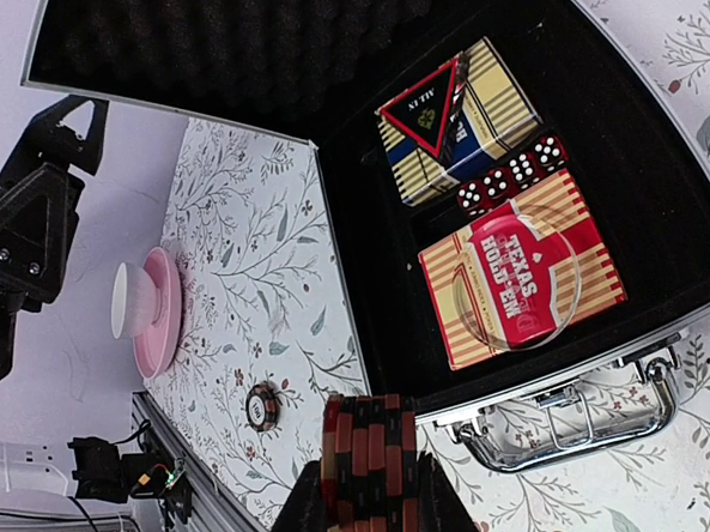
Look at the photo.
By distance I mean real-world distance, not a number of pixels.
Next, the distance between the spot at x=666, y=31 and the spot at x=59, y=4.
Roughly 0.299 metres
How far is the spot at x=473, y=318 from where the picture was taken?
Roughly 0.184 metres
Let me know whether the spot at x=279, y=86 is farther from the camera than 0.1 metres. (yes/no)
Yes
What's the depth of the spot at x=123, y=391 in this frame?
Roughly 0.675 metres
Quick one: depth of the spot at x=503, y=193?
Roughly 0.193 metres
For this image, determine the depth of the spot at x=666, y=31.
Roughly 0.148 metres
Estimate the camera's range to the spot at x=468, y=387.
Roughly 0.175 metres
